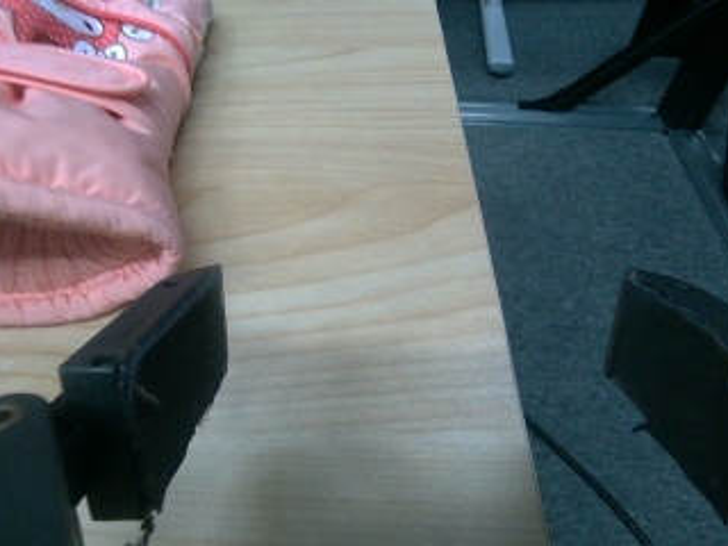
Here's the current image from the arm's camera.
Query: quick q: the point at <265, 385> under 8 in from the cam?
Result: Yes
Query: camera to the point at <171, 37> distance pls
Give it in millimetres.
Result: Approximately 183 mm
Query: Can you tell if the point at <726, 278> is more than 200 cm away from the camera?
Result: No
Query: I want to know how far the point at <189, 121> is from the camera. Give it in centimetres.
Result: Approximately 19.5 cm
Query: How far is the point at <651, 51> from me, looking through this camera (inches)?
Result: Approximately 44.5 in
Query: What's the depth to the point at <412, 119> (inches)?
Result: Approximately 7.7 in
